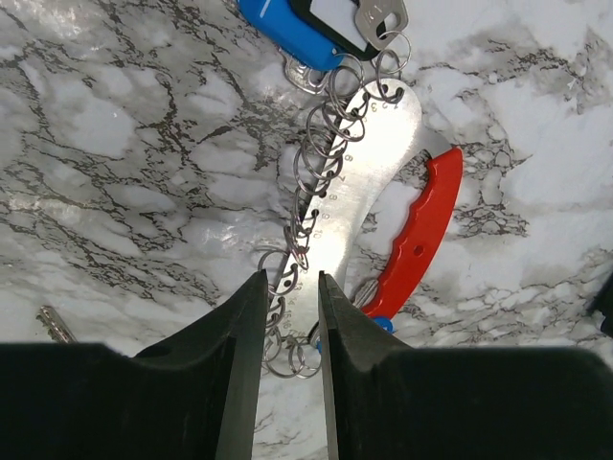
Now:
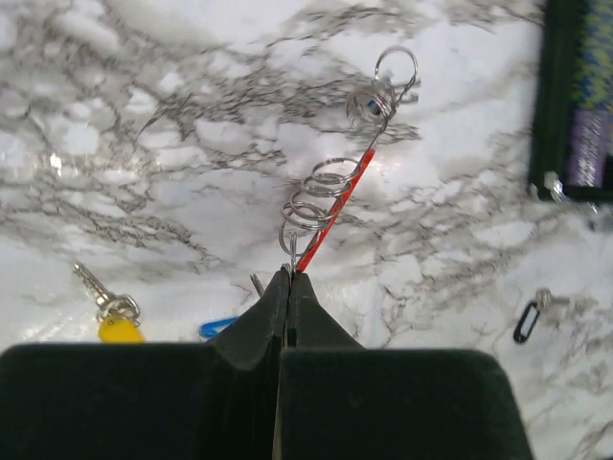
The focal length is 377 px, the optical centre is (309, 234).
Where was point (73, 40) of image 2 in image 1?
out of view
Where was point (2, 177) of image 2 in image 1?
out of view
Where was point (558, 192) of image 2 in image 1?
out of view
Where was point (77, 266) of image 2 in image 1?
[44, 310]
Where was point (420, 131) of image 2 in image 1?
[528, 228]
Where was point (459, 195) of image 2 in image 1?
[528, 303]
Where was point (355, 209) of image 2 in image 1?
[423, 299]
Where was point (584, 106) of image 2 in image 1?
out of view
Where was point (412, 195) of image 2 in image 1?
[486, 295]
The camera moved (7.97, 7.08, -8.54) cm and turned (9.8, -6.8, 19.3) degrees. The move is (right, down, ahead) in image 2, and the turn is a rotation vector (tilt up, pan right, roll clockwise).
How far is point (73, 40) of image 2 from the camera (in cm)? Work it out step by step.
Match in image 1: out of view, so can't triangulate
Depth by eye: about 23.0 cm
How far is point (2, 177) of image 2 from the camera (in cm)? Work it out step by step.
Match in image 1: out of view, so can't triangulate
Depth by eye: about 22.6 cm
